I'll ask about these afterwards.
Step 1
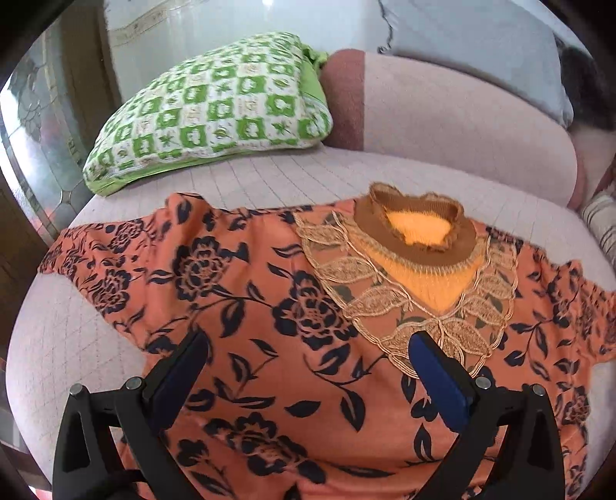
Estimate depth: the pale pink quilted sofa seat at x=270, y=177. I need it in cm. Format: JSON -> {"answer_cm": 34.0}
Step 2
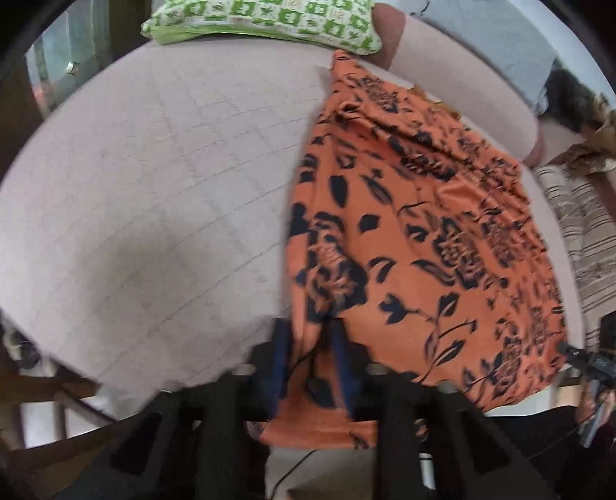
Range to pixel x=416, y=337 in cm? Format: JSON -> {"answer_cm": 14.5}
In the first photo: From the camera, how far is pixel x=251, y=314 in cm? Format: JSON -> {"answer_cm": 19.0}
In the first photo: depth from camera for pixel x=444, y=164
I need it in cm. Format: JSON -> {"answer_cm": 39.3}
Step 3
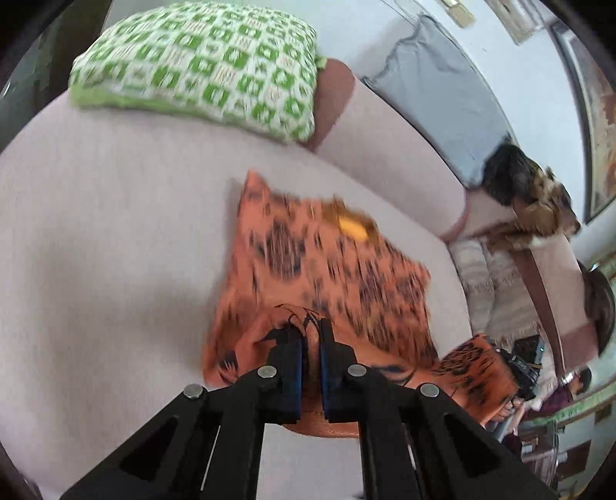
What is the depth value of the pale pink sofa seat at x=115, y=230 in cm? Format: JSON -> {"answer_cm": 20.2}
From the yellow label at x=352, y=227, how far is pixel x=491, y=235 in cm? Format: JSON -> {"answer_cm": 78.9}
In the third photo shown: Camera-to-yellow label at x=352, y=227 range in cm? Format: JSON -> {"answer_cm": 45.3}
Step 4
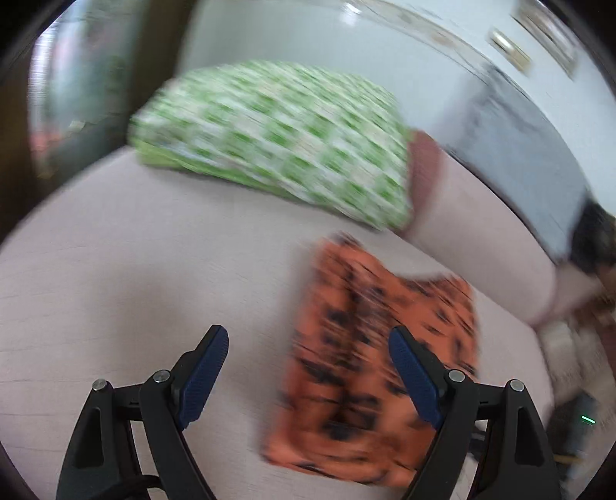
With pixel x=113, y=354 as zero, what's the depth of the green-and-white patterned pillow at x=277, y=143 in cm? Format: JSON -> {"answer_cm": 16.1}
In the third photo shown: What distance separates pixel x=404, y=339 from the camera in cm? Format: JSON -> {"answer_cm": 40.4}
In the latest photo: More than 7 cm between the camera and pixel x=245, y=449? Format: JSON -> {"answer": true}
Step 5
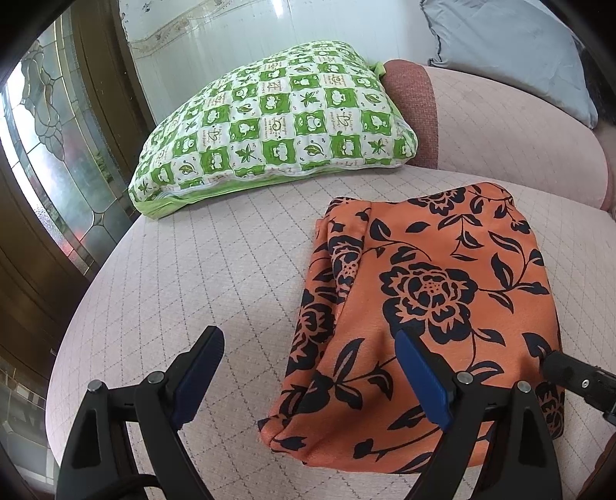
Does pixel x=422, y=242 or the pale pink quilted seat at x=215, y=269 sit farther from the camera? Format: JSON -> {"answer": "pale pink quilted seat at x=215, y=269"}
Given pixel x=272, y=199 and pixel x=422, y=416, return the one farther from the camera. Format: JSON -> {"answer": "pixel x=272, y=199"}
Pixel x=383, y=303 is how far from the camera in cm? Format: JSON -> {"answer_cm": 14.3}
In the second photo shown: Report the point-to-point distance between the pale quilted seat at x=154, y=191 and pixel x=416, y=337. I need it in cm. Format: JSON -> {"answer_cm": 21.3}
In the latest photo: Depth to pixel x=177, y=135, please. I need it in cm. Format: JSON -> {"answer_cm": 29.8}
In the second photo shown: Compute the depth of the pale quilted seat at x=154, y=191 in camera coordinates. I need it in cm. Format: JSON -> {"answer_cm": 13.8}
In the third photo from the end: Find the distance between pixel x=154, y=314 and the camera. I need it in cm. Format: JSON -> {"answer_cm": 19.9}
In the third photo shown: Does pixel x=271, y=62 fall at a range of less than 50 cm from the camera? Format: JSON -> {"answer": true}
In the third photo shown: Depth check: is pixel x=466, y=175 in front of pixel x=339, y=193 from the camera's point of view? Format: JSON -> {"answer": false}
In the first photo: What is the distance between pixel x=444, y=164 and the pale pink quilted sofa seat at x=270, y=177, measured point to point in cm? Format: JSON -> {"answer_cm": 35.1}
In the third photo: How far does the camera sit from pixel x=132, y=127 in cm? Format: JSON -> {"answer_cm": 26.0}
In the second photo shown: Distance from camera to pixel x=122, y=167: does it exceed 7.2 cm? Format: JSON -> {"answer": true}
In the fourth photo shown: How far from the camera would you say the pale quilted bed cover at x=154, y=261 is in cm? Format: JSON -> {"answer_cm": 23.5}
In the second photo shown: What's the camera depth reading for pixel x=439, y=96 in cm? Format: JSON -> {"answer_cm": 47.0}
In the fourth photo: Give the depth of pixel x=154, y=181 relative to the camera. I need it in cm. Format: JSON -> {"answer_cm": 31.8}
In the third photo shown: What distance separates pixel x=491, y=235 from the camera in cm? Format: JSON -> {"answer_cm": 78.6}
